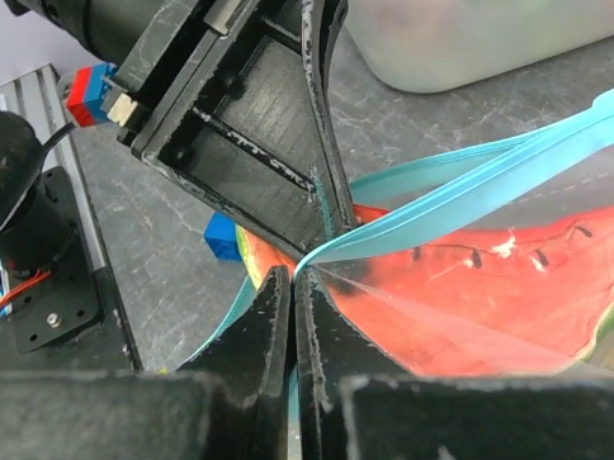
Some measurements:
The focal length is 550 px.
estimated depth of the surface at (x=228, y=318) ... 38.2 cm.
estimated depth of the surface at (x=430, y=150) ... 46.5 cm.
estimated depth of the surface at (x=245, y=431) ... 4.5 cm.
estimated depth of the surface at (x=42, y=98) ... 64.0 cm.
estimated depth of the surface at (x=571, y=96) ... 46.8 cm.
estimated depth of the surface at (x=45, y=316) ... 43.6 cm.
